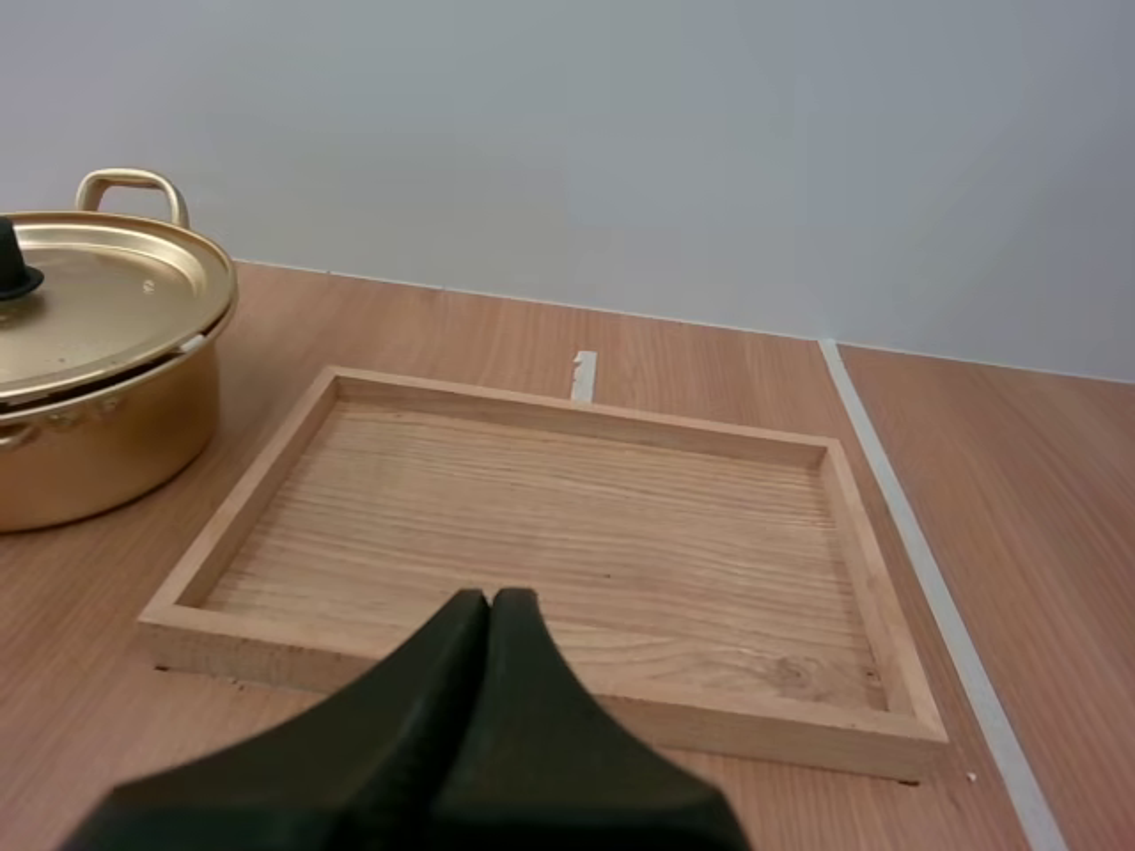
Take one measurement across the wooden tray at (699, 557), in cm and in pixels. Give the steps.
Physical size ≈ 26.0 cm
Edges: (217, 514), (901, 615)
Size in pixels = sqrt((901 - 217)^2 + (615 - 514)^2) = 691 px
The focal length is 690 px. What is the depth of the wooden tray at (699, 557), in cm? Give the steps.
Distance = focal length * physical size / size in pixels = 690 * 26.0 / 691 = 26.0 cm
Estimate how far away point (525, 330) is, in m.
0.443
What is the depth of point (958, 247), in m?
0.428
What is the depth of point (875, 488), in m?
0.352
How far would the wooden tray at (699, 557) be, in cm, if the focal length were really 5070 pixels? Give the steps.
Distance = focal length * physical size / size in pixels = 5070 * 26.0 / 691 = 190.8 cm
